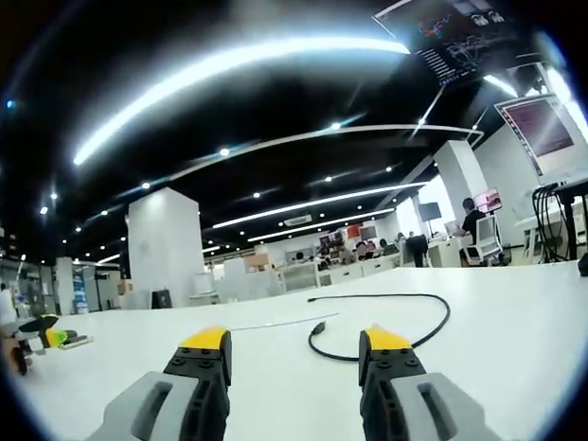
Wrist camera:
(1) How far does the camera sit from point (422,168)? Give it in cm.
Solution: 462.3 cm.
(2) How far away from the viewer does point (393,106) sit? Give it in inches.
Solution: 102.1 in.
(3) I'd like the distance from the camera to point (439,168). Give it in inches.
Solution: 137.8 in.
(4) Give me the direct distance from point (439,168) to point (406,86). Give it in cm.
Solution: 223.5 cm.
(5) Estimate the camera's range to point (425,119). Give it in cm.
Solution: 285.8 cm.
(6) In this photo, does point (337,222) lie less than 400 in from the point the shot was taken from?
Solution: Yes.
